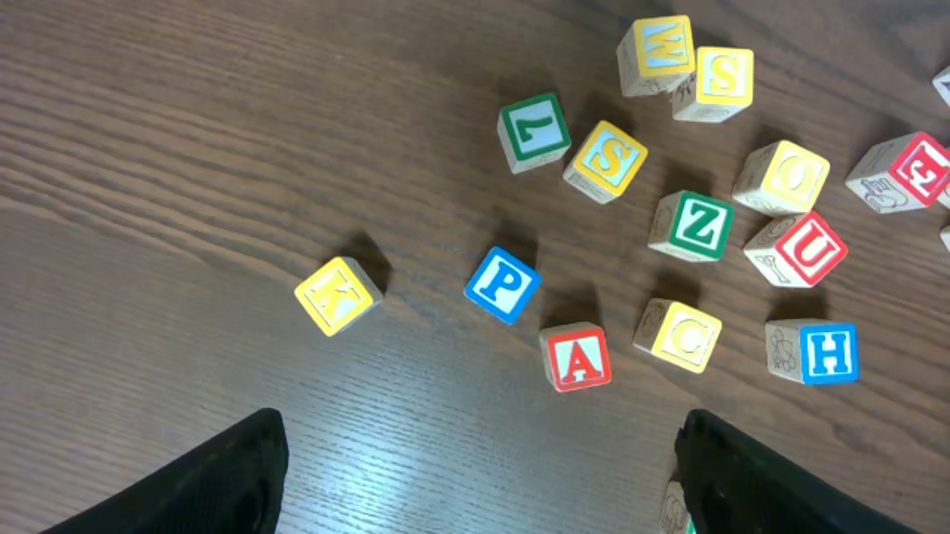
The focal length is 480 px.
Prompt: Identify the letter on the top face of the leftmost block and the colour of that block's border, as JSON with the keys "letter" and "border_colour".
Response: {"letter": "K", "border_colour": "yellow"}

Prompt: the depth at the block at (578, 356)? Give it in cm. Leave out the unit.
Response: 24.6

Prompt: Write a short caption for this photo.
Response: Letter blocks scattered on a wooden surface

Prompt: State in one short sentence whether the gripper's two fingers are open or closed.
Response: The gripper's fingers are wide open.

